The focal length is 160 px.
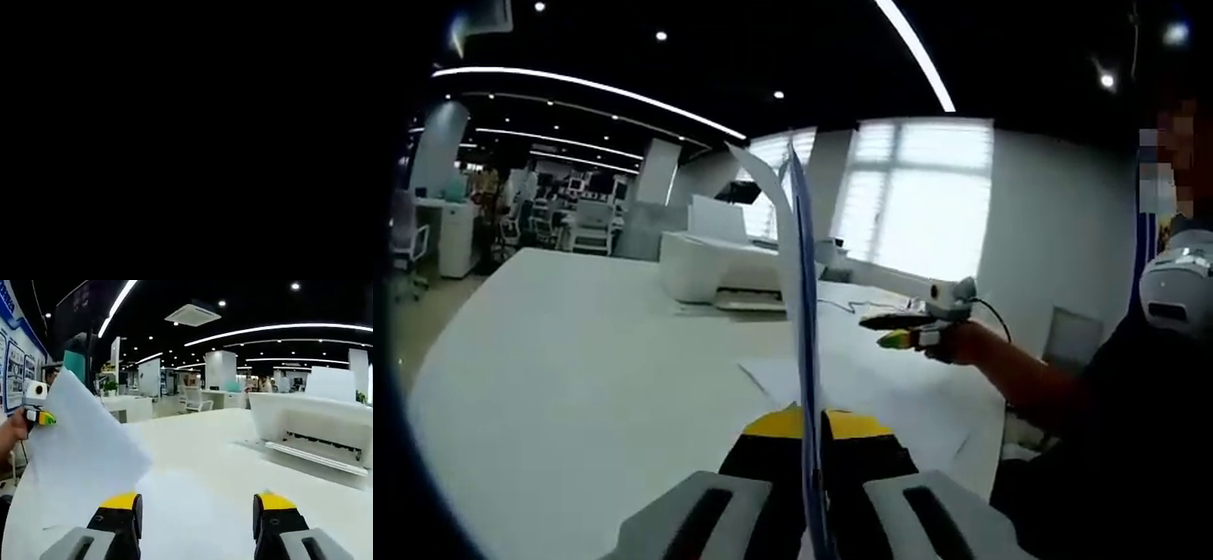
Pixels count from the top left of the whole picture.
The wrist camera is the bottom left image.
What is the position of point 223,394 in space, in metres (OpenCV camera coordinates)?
(0.919, -0.629, 3.956)

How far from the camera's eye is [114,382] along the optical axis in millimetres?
3077

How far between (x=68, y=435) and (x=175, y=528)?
0.842 ft

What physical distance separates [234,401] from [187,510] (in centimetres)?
366.0

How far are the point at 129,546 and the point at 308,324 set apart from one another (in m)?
4.32

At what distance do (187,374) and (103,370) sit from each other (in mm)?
2904

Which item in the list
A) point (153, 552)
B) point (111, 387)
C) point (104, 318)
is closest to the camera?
point (153, 552)

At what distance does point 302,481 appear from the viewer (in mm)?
226

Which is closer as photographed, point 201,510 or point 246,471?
point 201,510

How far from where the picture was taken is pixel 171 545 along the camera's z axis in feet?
0.45

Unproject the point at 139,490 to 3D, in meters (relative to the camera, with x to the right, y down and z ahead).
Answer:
(-0.078, 0.114, 0.239)

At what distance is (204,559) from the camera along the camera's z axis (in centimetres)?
11.6

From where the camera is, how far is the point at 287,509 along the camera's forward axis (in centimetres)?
7.1

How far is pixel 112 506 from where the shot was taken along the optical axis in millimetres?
84

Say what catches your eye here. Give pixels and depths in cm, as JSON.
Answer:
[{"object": "white printer", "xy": [314, 424], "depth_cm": 31.9}]

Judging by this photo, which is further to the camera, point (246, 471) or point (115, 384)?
point (115, 384)

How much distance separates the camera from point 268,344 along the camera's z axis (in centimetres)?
452.8

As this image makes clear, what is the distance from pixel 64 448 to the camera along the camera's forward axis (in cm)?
25.4
